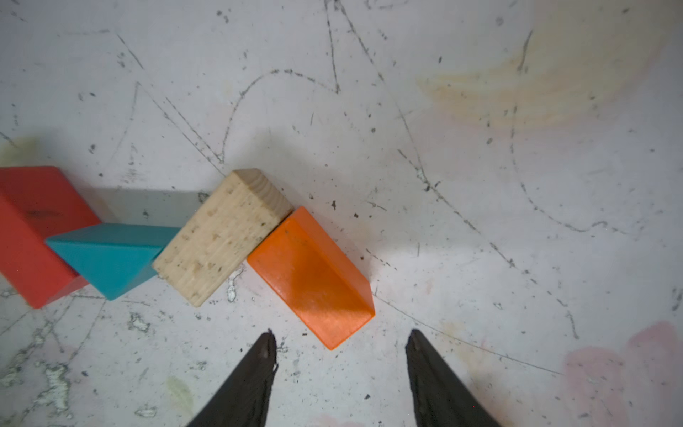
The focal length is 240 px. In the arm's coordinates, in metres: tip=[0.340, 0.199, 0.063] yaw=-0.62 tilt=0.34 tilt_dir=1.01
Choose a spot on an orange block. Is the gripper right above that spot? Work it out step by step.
Orange block: at (297, 260)
Where the gripper would land: (340, 319)
Error right in the picture: about -0.020 m
Error up in the picture: about 0.028 m
Picture right, in the arm's axes = (cos(yaw), sin(yaw)) = (cos(-0.62), sin(-0.62)) = (0.814, -0.581)
Picture up, in the arm's axes = (-sin(yaw), cos(yaw)) = (0.581, 0.814)
Move = error right * picture right + error up * picture up = -0.020 * (0.814, -0.581) + 0.028 * (0.581, 0.814) = (0.000, 0.034) m
New position = tip + move = (0.340, 0.199) + (0.000, 0.034) = (0.340, 0.233) m
Distance to move = sqrt(0.000^2 + 0.034^2) = 0.034 m
Lined up (within 0.02 m)? 0.034 >= 0.02, so no
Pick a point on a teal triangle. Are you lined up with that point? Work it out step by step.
Teal triangle: at (110, 252)
Where the gripper would land: (340, 319)
Error right in the picture: about -0.107 m
Error up in the picture: about 0.029 m
Picture right, in the arm's axes = (cos(yaw), sin(yaw)) = (cos(-0.62), sin(-0.62)) = (0.814, -0.581)
Picture up, in the arm's axes = (-sin(yaw), cos(yaw)) = (0.581, 0.814)
Move = error right * picture right + error up * picture up = -0.107 * (0.814, -0.581) + 0.029 * (0.581, 0.814) = (-0.070, 0.086) m
New position = tip + move = (0.340, 0.199) + (-0.070, 0.086) = (0.270, 0.285) m
Distance to move = sqrt((-0.070)^2 + 0.086^2) = 0.111 m
Lined up (within 0.02 m)? 0.111 >= 0.02, so no
